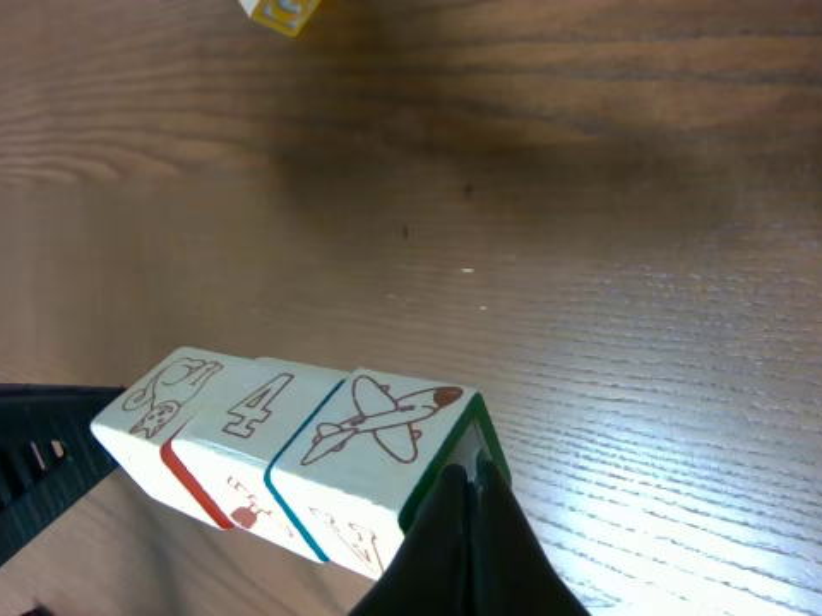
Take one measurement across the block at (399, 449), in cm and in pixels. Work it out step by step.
Actual span ≈ 4.1 cm
Edges: (302, 524), (476, 391)
Span in the image = √((476 - 302)² + (524 - 391)²) = 219 px
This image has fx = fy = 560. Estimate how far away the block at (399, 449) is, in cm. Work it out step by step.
Distance from the camera = focal length × actual span / span in the image = 560 × 4.1 / 219 = 10.5 cm
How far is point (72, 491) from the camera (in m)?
0.135
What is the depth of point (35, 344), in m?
0.473
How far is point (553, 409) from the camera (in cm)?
22.3
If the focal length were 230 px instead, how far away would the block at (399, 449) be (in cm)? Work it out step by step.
Distance from the camera = focal length × actual span / span in the image = 230 × 4.1 / 219 = 4.3 cm
